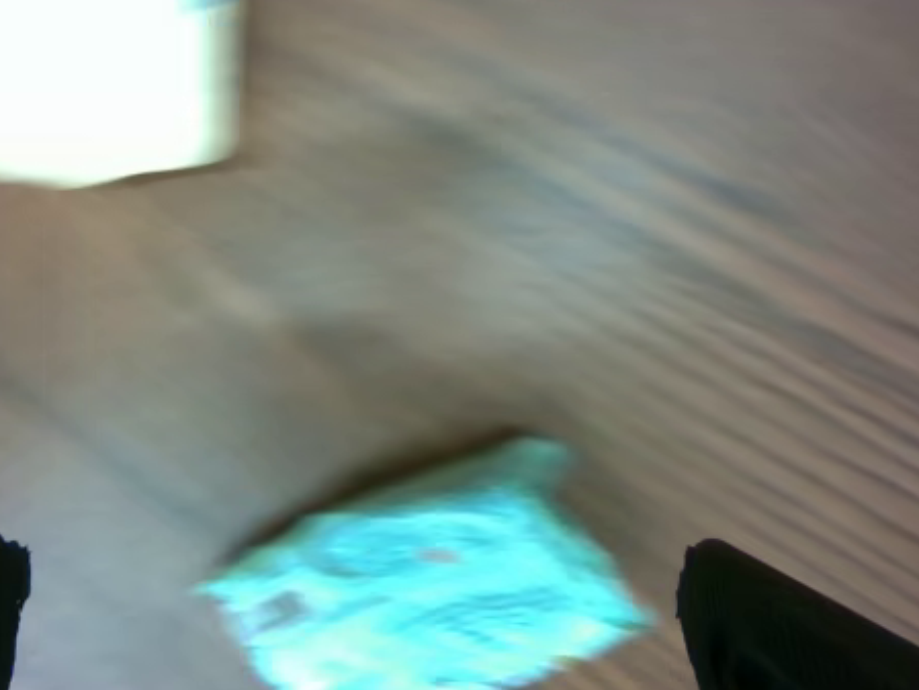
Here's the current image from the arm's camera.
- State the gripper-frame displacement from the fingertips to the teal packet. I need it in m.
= right by 0.021; down by 0.089; forward by 0.081
